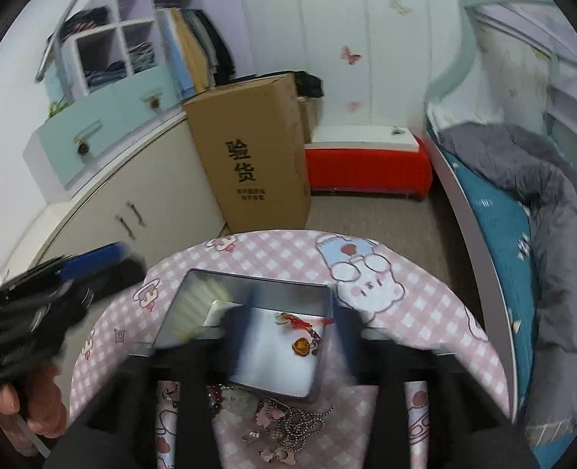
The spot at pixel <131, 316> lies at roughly 0.26m from the camera.
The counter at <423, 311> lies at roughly 0.21m from the camera.
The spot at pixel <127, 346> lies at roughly 0.23m from the camera.
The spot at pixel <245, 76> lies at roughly 1.23m from the camera.
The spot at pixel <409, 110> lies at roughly 1.22m from the camera.
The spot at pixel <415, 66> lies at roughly 0.99m from the camera.
